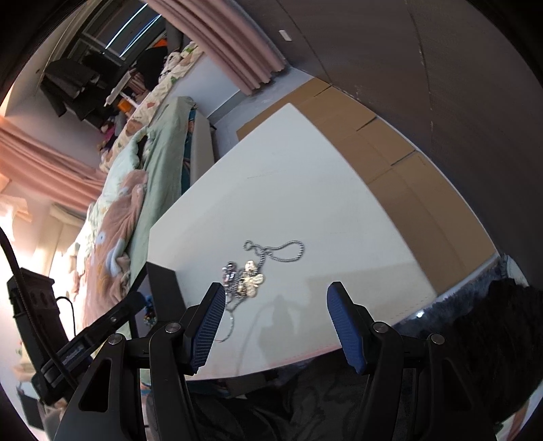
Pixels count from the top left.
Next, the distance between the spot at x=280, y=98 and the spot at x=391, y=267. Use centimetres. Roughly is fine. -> About 140cm apart.
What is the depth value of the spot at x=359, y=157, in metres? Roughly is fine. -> 0.71m, roughly.
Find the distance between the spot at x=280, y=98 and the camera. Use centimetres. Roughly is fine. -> Depth: 119cm.
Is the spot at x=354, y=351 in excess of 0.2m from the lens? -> no
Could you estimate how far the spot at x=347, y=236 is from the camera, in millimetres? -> I'd say 184mm.
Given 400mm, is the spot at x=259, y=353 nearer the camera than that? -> yes
